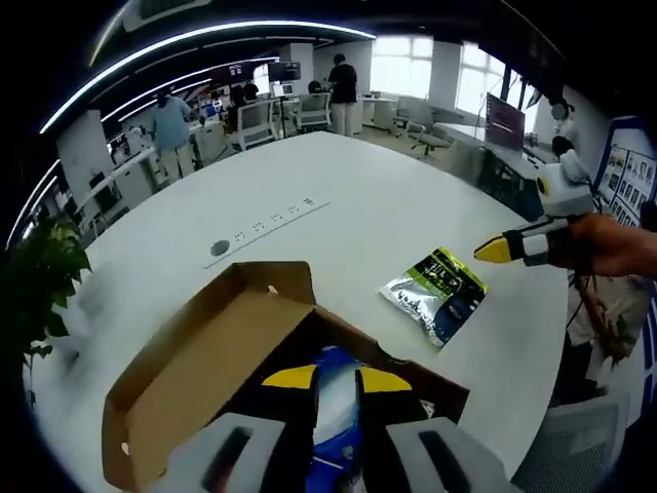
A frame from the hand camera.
The range from the camera to the desk at x=339, y=204 is 44.9 centimetres.
Of the point at x=379, y=83 and the point at x=222, y=431, the one with the larger depth is the point at x=379, y=83.
The picture puts the point at x=403, y=138 at a depth of 329.9 centimetres.
The camera depth at the point at x=457, y=113 is 267.8 centimetres.
